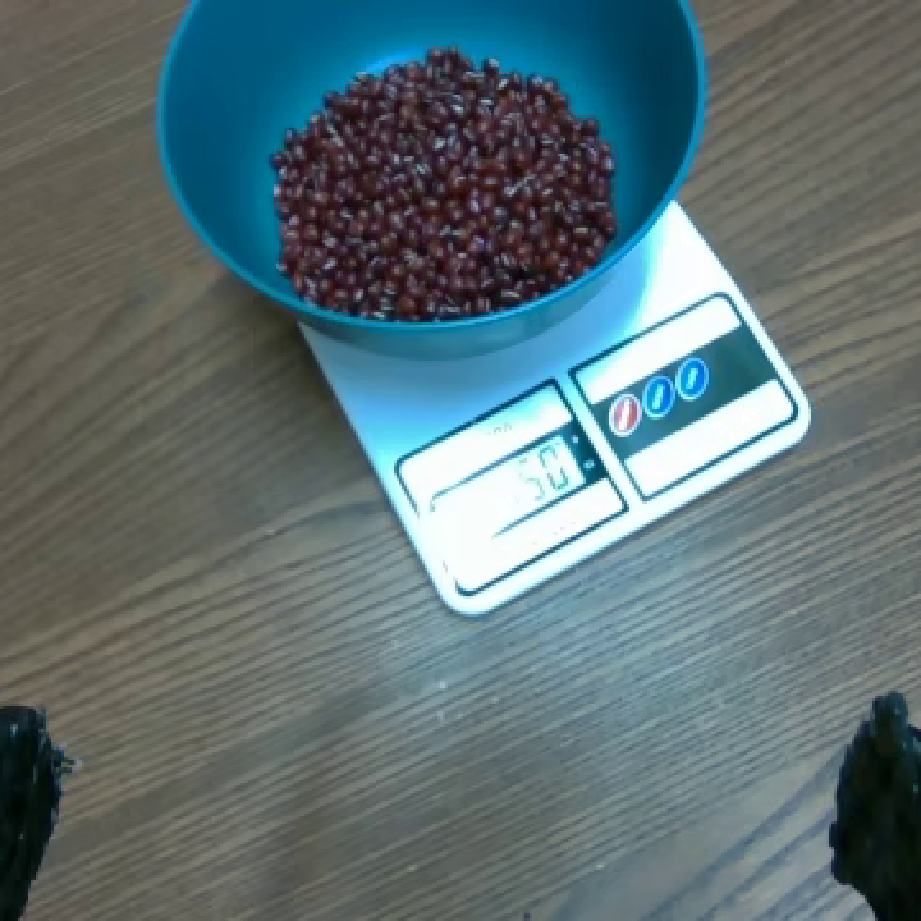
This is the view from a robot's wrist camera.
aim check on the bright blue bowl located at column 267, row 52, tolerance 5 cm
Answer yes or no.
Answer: No.
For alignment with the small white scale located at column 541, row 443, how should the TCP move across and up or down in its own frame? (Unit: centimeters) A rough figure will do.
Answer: Move 3 cm to the right and 6 cm down.
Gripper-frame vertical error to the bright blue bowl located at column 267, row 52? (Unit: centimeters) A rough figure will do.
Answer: In the gripper's frame, the vertical correction needed to align with the bright blue bowl located at column 267, row 52 is 7 cm up.
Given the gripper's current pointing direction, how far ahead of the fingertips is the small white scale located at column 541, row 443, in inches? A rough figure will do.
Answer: About 8 in.
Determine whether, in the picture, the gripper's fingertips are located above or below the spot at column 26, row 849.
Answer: In the picture, the gripper's fingertips are above the spot at column 26, row 849.
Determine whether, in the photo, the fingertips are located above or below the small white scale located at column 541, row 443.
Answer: In the photo, the fingertips are below the small white scale located at column 541, row 443.
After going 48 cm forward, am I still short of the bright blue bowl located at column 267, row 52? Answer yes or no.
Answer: No.
